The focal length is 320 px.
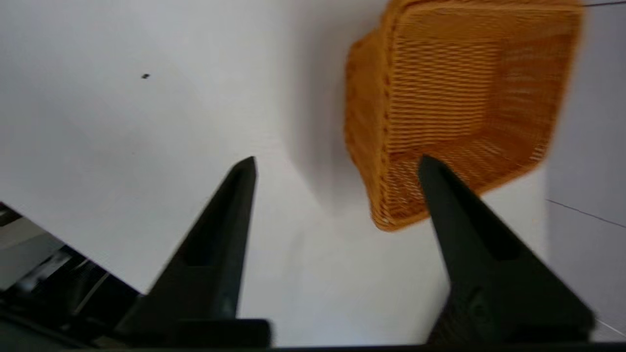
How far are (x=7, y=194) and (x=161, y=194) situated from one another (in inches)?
3.61

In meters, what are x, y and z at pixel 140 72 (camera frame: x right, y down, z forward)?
(-0.125, -0.076, 0.221)

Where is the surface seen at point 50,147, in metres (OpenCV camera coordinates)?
(-0.178, -0.022, 0.209)

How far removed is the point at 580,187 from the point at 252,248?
621mm

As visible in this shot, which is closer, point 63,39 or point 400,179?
point 63,39

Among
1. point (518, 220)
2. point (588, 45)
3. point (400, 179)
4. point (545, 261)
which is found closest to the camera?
point (400, 179)

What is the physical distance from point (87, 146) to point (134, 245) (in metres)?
0.09

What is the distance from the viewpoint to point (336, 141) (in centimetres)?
33.1

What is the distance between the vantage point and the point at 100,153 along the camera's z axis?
224mm

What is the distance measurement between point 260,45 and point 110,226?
187mm

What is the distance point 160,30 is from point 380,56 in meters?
0.15

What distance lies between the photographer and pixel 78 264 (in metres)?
0.26

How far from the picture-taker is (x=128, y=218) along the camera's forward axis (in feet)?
0.82

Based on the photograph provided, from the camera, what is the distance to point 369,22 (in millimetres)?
302

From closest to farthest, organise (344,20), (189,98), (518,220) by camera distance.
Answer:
(189,98)
(344,20)
(518,220)

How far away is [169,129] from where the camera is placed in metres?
0.24

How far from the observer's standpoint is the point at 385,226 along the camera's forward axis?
278mm

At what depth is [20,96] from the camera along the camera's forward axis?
19.3cm

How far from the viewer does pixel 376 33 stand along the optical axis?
0.771 ft

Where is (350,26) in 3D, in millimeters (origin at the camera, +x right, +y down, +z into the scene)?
(30, -144, 293)

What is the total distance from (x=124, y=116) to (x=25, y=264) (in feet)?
0.47

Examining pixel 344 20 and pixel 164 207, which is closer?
pixel 164 207

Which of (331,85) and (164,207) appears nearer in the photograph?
(164,207)
